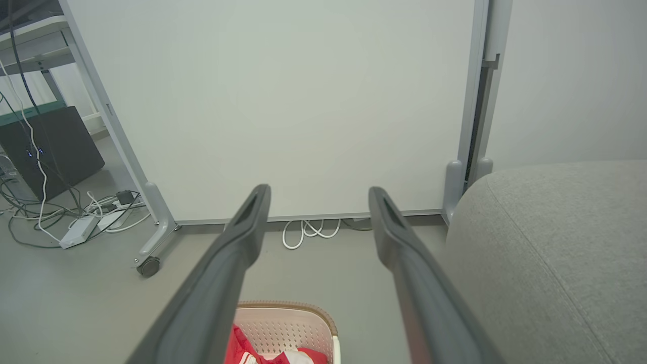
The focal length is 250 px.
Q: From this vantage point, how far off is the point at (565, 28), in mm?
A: Estimated at 498 mm.
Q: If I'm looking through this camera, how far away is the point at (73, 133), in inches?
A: 63.6 in, roughly.
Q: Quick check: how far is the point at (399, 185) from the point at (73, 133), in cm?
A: About 214.8 cm apart.
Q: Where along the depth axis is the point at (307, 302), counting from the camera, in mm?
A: Maybe 632 mm.
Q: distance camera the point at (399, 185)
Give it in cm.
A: 73.5 cm from the camera.
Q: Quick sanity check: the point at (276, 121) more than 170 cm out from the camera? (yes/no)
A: no
